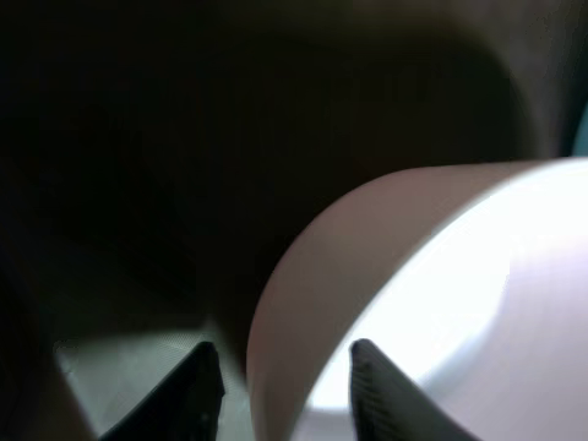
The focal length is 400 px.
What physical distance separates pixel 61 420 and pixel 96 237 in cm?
4.9

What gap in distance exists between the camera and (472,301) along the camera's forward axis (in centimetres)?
14.1

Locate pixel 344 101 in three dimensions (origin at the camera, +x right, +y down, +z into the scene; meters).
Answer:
(0.013, -0.030, 0.102)

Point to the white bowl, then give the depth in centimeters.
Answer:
[471,294], 13.9 centimeters

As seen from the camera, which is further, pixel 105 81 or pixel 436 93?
pixel 436 93

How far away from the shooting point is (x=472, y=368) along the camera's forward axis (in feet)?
0.479

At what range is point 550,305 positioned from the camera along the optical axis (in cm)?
12.7

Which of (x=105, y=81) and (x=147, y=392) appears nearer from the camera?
(x=105, y=81)

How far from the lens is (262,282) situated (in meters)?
0.107

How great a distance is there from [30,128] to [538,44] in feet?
0.462

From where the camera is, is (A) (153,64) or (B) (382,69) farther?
(B) (382,69)

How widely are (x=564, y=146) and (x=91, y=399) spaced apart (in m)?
0.170

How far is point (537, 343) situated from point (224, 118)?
0.123 metres

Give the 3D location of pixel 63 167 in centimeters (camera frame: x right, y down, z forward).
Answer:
(-4.7, -1.1, 7.8)

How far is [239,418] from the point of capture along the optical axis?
11.8 centimetres

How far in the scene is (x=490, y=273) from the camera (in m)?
0.136

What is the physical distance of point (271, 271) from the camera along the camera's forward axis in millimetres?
107

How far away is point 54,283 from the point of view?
84 millimetres
